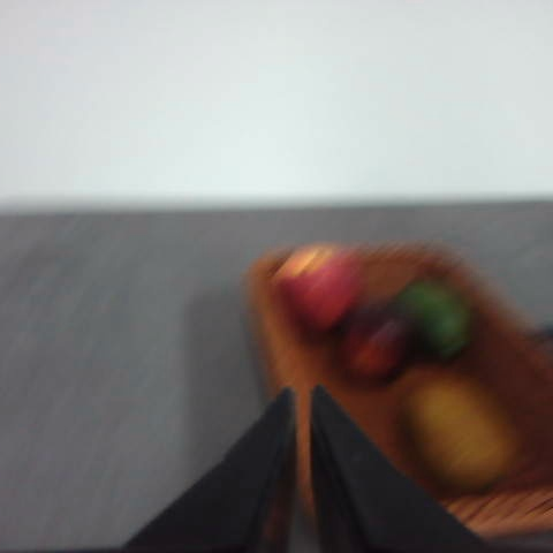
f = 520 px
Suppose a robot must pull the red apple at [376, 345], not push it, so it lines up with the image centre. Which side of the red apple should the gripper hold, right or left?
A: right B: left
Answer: B: left
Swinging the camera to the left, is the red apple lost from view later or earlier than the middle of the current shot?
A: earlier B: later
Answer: A: earlier
